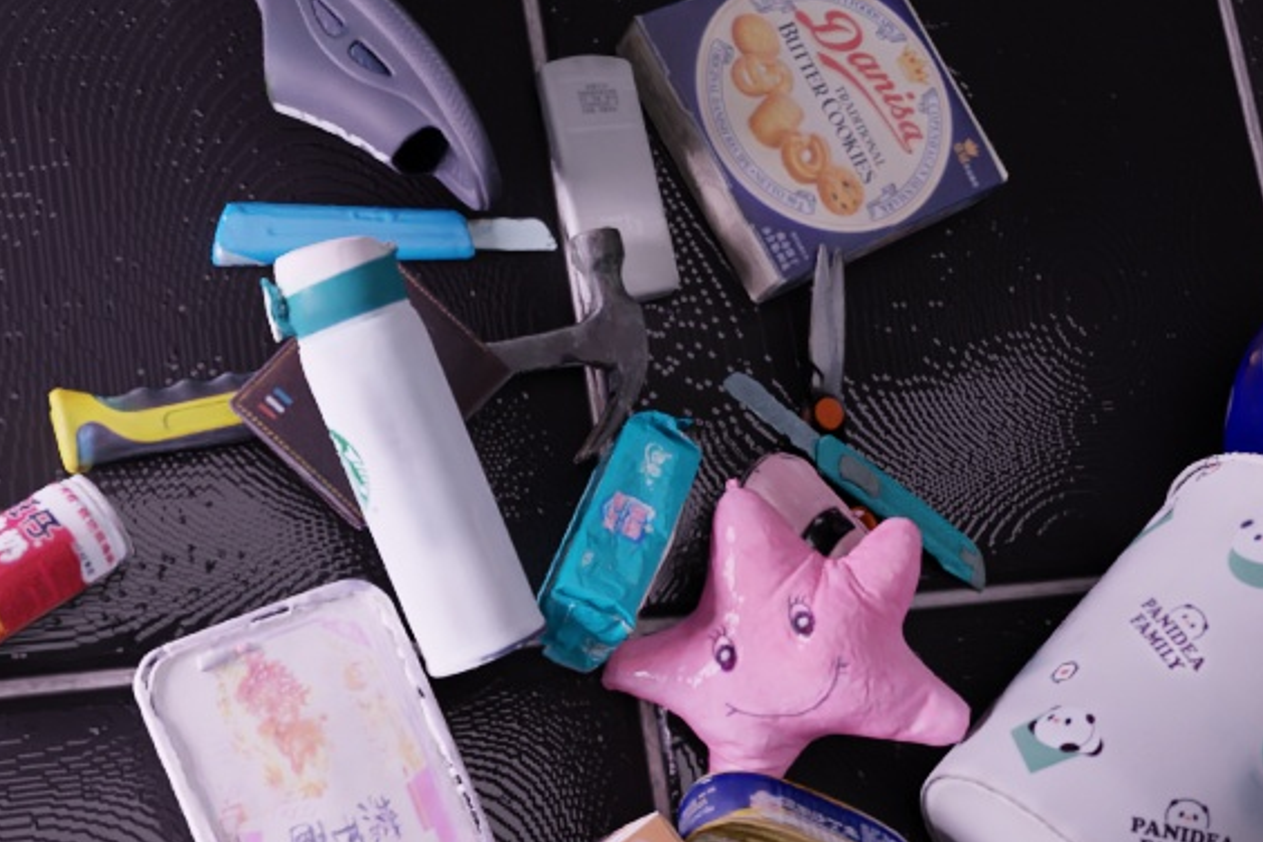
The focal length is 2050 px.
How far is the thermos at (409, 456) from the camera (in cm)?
104.7
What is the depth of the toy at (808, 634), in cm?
112.0
